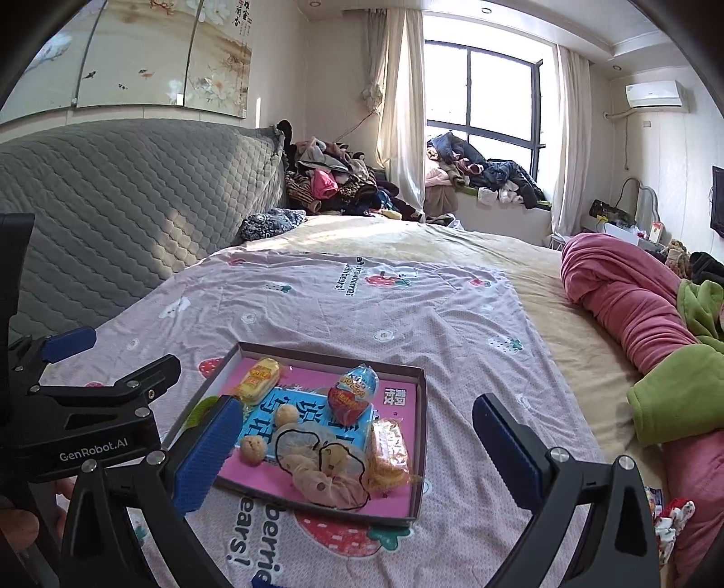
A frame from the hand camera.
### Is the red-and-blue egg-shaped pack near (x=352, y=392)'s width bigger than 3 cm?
Yep

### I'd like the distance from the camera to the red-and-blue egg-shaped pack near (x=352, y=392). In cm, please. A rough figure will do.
About 33 cm from the camera.

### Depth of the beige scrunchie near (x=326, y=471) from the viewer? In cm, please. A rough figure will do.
Approximately 25 cm.

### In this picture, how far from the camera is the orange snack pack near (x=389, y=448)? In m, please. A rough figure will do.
I'd estimate 0.28 m.

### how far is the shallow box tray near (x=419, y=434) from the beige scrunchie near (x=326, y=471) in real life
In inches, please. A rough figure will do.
5 in

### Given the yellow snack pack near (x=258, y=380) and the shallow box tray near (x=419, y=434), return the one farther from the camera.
The yellow snack pack sits farther back.

